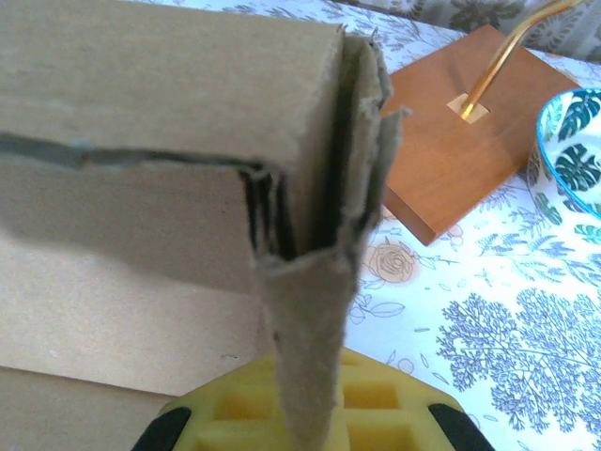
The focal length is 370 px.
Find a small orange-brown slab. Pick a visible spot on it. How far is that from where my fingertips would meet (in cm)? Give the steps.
Where the fingertips would meet: pixel (307, 364), depth ≈ 9.3 cm
Small orange-brown slab: pixel (454, 160), depth ≈ 25.2 cm
Ahead = object depth - fingertip depth = 25.2 - 9.3 = 15.9 cm
Right of the fingertips ≈ 10.3 cm
Down from the fingertips ≈ -8.0 cm
Straight-line distance = √(ahead² + right² + down²) = √(15.9² + 10.3² + (-8.0)²) = 20.6 cm
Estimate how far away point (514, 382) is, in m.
0.201
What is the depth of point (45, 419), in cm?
15.4
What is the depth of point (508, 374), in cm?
20.3
